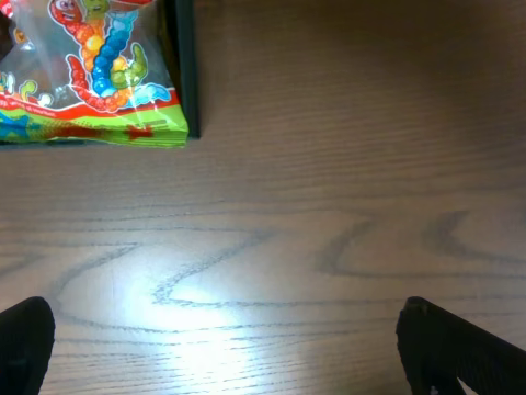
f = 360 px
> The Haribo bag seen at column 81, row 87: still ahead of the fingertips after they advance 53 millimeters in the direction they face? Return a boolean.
True
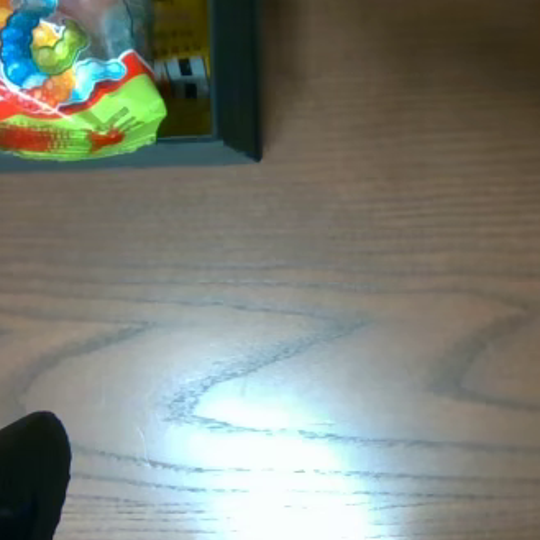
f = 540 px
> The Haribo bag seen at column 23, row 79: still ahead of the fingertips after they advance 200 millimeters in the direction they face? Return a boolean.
False
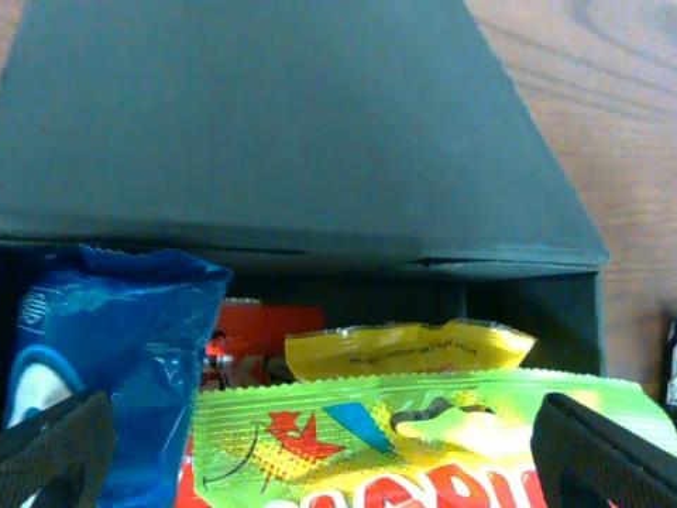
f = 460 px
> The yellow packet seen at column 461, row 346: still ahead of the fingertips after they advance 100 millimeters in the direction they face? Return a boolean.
False
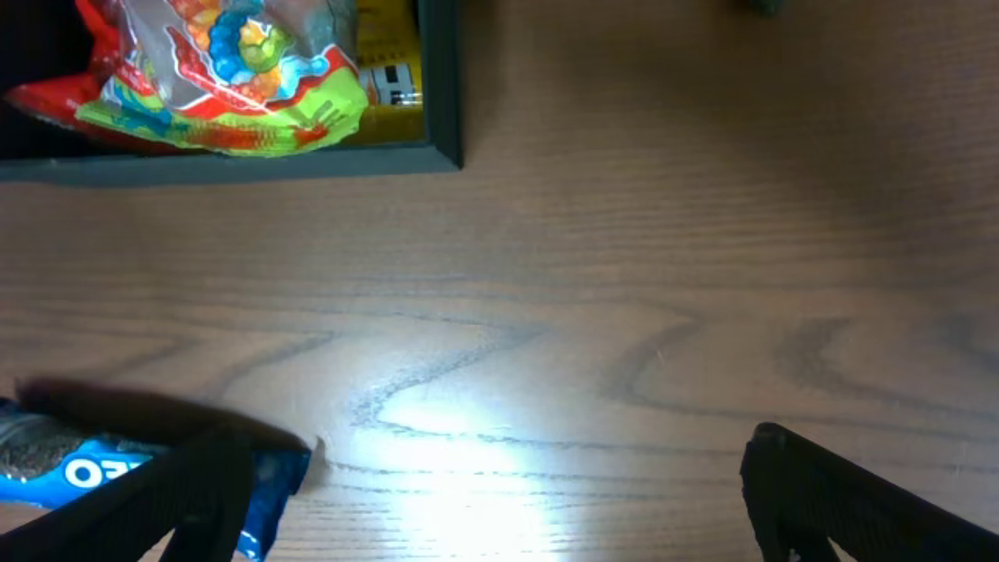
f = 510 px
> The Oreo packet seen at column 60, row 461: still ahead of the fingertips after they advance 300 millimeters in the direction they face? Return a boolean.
False
